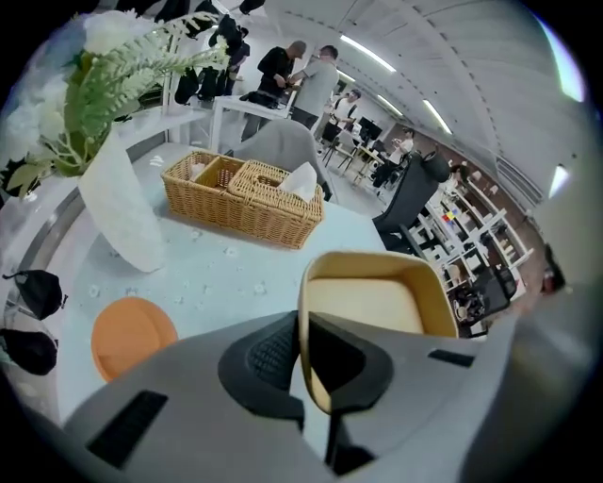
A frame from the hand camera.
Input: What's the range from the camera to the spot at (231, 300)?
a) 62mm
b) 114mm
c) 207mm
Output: c)
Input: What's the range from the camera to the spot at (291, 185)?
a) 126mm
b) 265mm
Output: b)
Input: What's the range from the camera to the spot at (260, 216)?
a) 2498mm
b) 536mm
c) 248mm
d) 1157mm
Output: c)
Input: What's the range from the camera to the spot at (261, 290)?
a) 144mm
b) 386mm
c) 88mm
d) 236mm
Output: d)
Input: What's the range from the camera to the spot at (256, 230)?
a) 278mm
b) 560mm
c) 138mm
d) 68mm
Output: a)
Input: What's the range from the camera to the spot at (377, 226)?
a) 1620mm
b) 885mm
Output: b)
